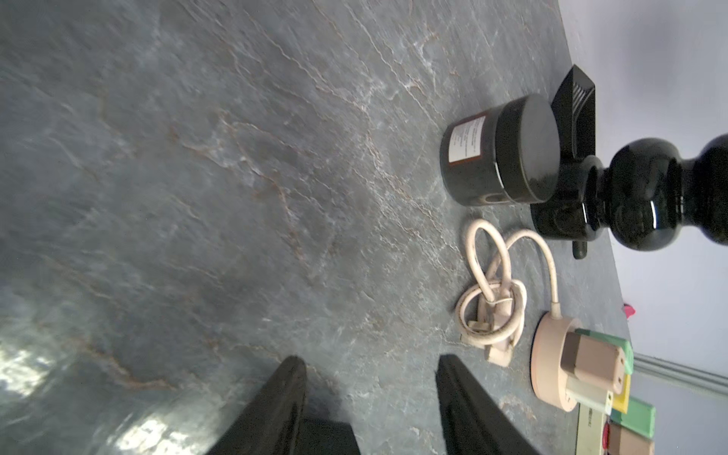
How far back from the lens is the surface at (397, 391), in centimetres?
17.6 cm
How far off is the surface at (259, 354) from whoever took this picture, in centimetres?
12.3 cm
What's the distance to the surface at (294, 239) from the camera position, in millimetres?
133 mm
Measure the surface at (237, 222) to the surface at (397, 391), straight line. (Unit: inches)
5.8 in
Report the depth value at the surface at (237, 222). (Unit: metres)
0.117 m
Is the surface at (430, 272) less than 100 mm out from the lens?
No
